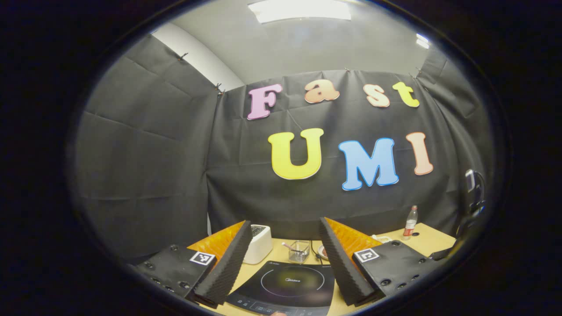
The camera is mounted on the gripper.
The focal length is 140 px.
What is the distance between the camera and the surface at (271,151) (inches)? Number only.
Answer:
36.3
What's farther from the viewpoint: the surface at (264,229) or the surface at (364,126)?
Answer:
surface at (364,126)
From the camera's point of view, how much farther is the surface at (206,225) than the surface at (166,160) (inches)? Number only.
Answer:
6.2
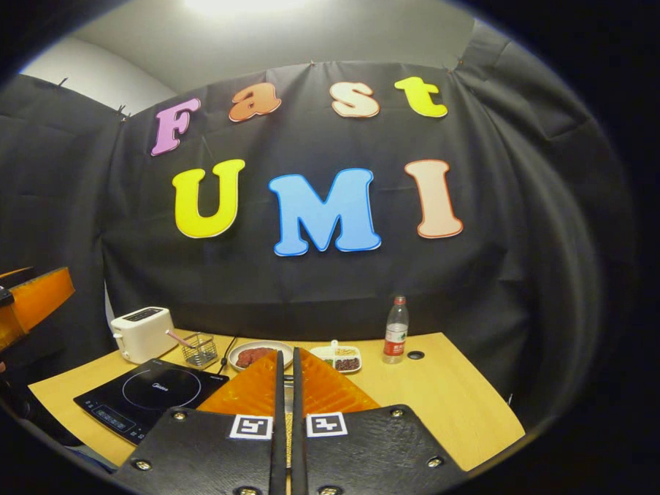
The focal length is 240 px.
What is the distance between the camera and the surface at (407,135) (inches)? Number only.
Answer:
29.8
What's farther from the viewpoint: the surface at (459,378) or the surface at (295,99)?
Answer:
surface at (295,99)
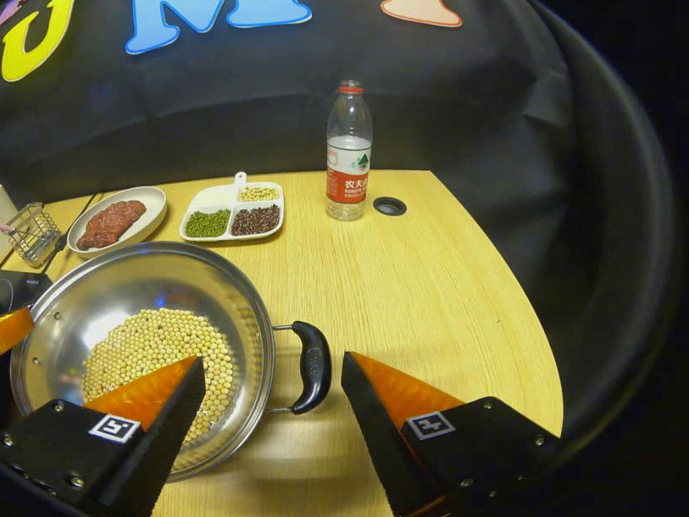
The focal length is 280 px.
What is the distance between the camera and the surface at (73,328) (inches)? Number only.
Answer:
7.0
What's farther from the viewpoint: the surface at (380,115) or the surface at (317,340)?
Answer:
surface at (380,115)
